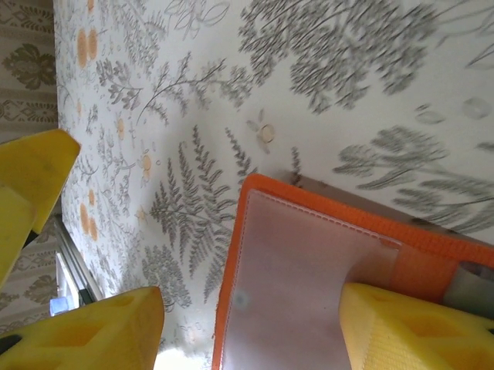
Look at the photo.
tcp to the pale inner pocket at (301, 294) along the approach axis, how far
12 millimetres
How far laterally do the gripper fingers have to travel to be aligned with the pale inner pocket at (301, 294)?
18 millimetres right
